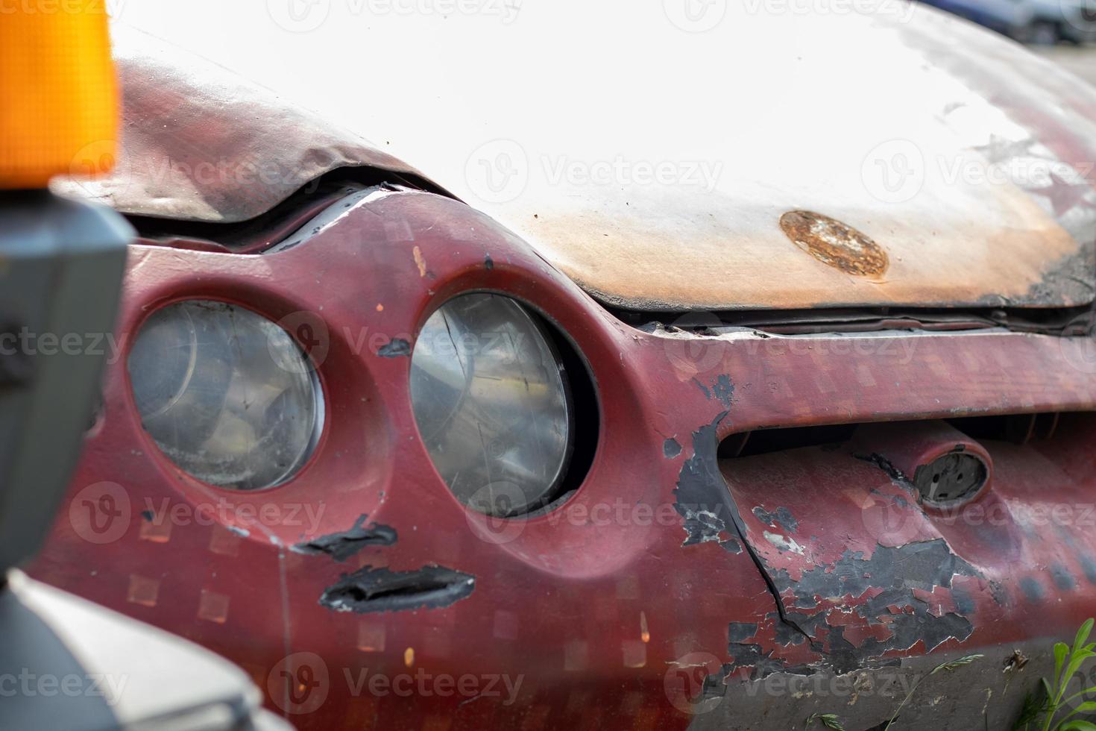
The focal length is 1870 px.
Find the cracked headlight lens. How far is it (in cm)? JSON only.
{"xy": [492, 403], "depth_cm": 132.5}
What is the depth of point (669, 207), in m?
1.615
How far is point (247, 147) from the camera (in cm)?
135.1
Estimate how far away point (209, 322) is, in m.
1.227
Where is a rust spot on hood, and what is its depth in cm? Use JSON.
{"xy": [834, 243], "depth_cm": 167.2}
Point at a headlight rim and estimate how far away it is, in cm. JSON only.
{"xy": [567, 378], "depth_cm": 137.2}
